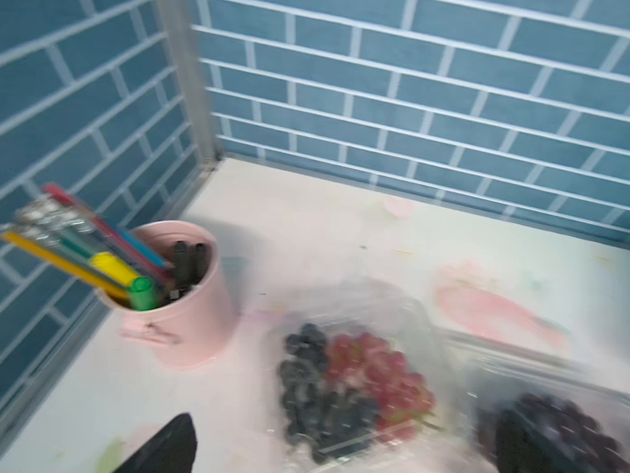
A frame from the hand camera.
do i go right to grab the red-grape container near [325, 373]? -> no
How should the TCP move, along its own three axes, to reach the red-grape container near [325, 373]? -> 0.8 in to the left / 6.5 in down / 6.2 in forward
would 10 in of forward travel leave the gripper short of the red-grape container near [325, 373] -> no
